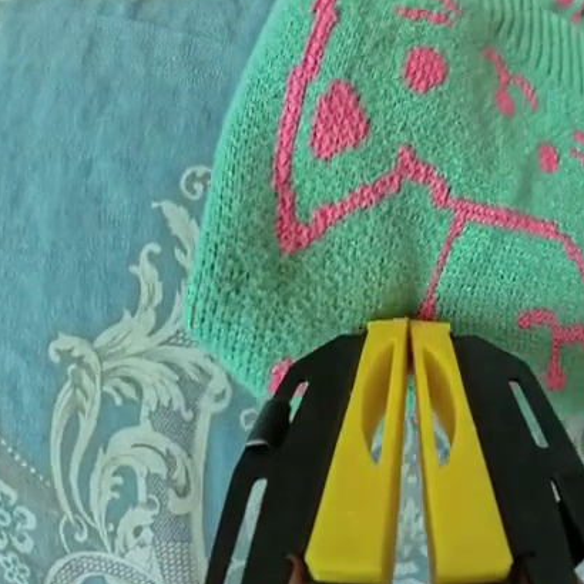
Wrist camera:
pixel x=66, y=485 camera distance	18 cm
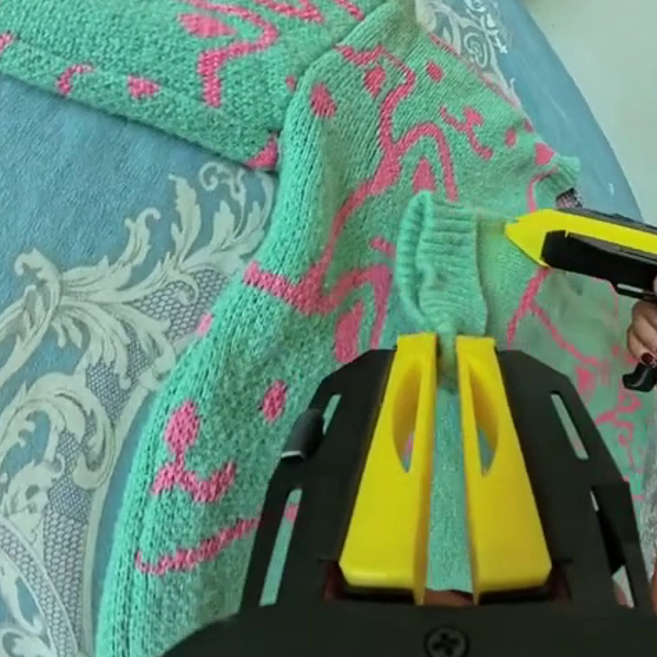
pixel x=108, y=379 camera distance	17 cm
